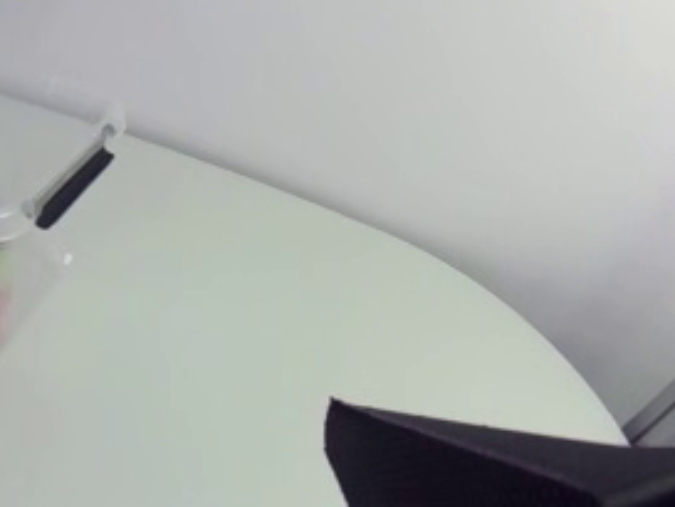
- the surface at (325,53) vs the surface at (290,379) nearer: the surface at (290,379)
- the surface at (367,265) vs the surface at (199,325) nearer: the surface at (199,325)
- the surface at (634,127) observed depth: 27 in
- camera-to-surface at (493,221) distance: 31 in
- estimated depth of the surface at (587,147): 28 in
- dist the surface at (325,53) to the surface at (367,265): 10 in
